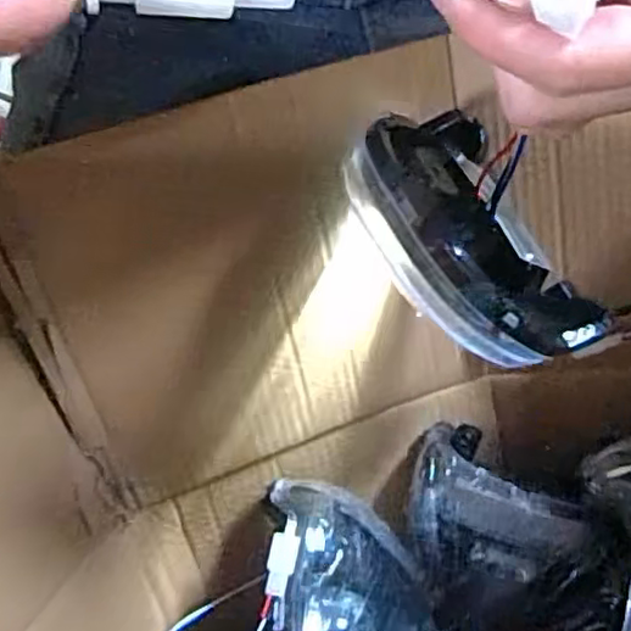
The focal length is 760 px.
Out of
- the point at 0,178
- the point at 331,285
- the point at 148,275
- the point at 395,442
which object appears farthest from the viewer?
the point at 395,442

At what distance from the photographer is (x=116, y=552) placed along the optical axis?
43.2 cm

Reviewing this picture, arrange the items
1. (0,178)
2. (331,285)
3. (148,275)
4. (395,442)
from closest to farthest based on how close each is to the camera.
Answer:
(0,178)
(148,275)
(331,285)
(395,442)

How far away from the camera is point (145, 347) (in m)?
0.397

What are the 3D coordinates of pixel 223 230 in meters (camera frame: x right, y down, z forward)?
(-0.046, -0.043, 0.389)

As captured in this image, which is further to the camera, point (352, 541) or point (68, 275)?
point (352, 541)

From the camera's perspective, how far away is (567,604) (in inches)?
17.19

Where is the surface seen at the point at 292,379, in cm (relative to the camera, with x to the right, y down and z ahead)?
(-1.3, 3.6, 44.2)

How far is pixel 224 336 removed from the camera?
1.356ft

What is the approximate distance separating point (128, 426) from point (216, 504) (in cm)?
8.7

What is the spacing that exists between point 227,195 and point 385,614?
24.9 centimetres

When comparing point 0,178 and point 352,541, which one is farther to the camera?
point 352,541

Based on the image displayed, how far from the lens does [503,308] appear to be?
0.953 ft

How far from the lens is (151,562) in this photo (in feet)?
1.494

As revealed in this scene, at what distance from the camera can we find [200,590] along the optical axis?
1.563 ft

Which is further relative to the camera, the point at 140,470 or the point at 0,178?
the point at 140,470

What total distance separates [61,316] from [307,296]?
0.127m

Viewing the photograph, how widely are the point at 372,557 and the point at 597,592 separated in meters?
0.127

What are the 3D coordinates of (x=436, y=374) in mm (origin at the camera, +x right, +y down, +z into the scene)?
(76, 37, 477)

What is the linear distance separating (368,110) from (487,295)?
0.147 m

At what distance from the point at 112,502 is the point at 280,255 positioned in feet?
0.530

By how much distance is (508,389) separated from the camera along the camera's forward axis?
488mm

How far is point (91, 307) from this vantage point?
0.374 meters
